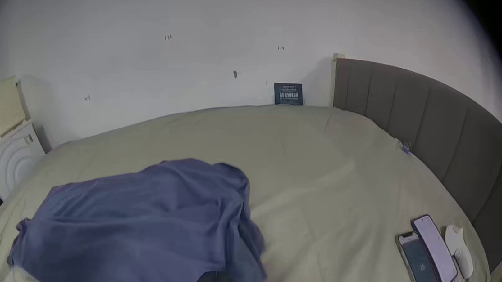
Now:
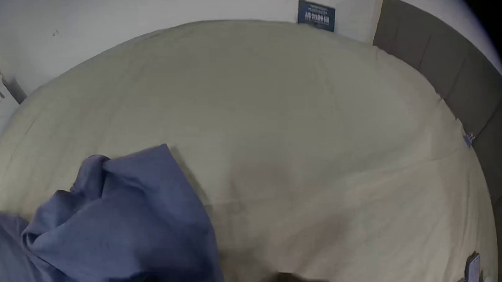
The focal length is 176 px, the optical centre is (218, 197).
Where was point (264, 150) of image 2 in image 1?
[251, 185]
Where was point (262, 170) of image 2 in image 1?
[251, 192]
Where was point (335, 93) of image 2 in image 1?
[288, 155]
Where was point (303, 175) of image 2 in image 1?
[269, 192]
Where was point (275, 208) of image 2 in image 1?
[257, 204]
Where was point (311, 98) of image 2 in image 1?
[274, 160]
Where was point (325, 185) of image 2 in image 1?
[279, 194]
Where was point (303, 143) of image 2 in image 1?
[269, 180]
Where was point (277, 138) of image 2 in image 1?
[257, 180]
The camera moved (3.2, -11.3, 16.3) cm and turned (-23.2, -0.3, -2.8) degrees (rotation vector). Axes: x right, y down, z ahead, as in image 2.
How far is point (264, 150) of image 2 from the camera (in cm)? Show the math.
Match in image 1: (251, 185)
Lens distortion: small
With the camera's turn undone = (251, 185) rotated by (23.2, 0.3, 2.8) degrees = (258, 109)
Disparity in y = 109 - 150 = -41 px
Pixels from centre = 109 - 197 = -88 px
Depth = (focal length * move down - pixels from centre * move ahead) / disparity = (176 * (-11.3) - (-88) * 16.3) / (-41) = (-1988.8 - (-1434.4)) / (-41) = -554.4 / (-41) = 13.5 cm
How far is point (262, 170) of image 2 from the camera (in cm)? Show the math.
Match in image 1: (251, 192)
Lens distortion: small
With the camera's turn undone = (251, 192) rotated by (23.2, 0.3, 2.8) degrees = (257, 117)
Disparity in y = 117 - 170 = -53 px
Pixels from centre = 117 - 197 = -80 px
Depth = (focal length * move down - pixels from centre * move ahead) / disparity = (176 * (-11.3) - (-80) * 16.3) / (-53) = (-1988.8 - (-1304)) / (-53) = -684.8 / (-53) = 12.9 cm
